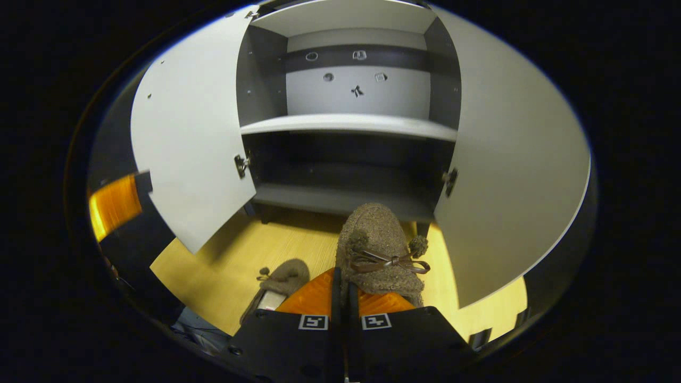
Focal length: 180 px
Which is the more faraway one, pixel <320, 147> or pixel <235, 259>? Pixel <320, 147>
Is pixel <366, 149> less than 10 inches out from the lens? Write 1 for yes and 0 for no. 0
How far into the scene is pixel <279, 75>, counting from the camera? About 16.2 inches
What is the Euclidean distance between pixel <320, 147> and pixel <438, 121>? About 16.2 inches
Is it the case that pixel <377, 102> is closer to the camera than pixel <441, 117>? Write 1 for yes and 0 for no. 0
Pixel <377, 102> from pixel <441, 117>, distance? About 8.6 inches
Camera-to-pixel <438, 121> range? About 14.9 inches
